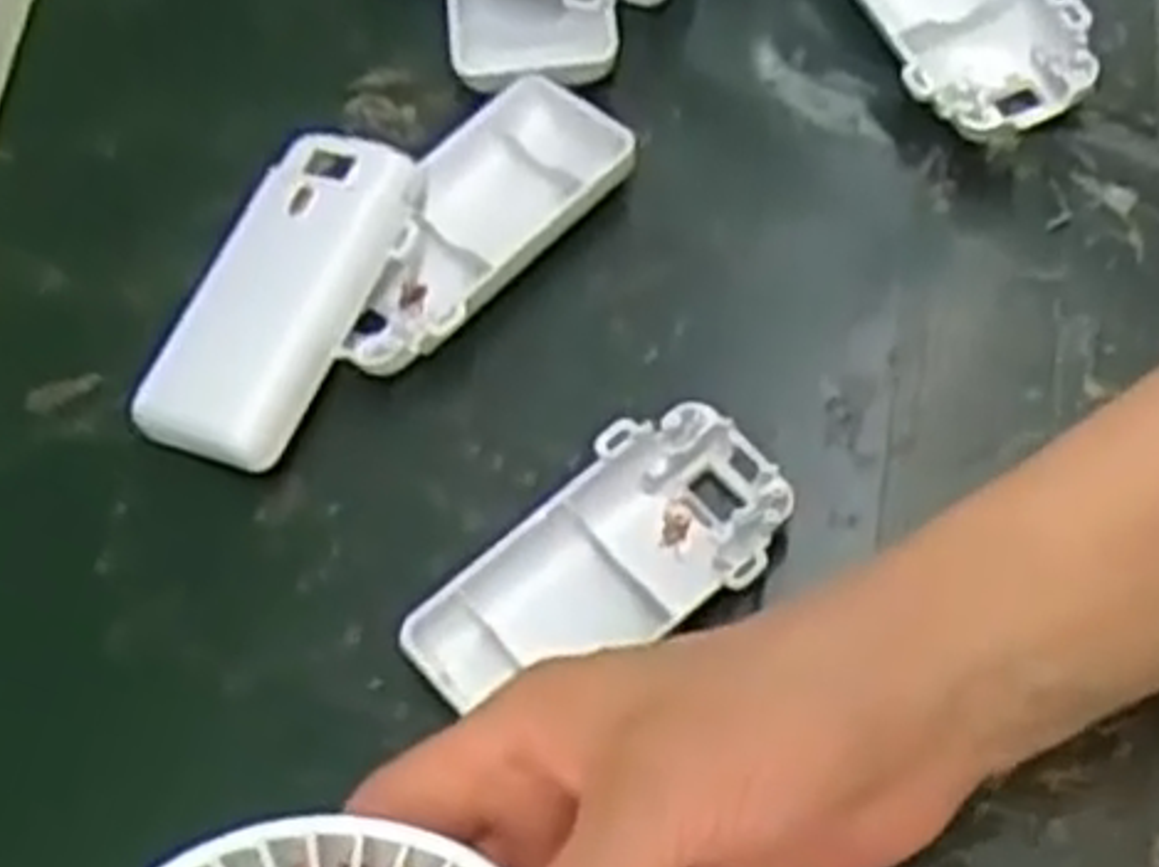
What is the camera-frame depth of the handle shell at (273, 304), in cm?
40.1
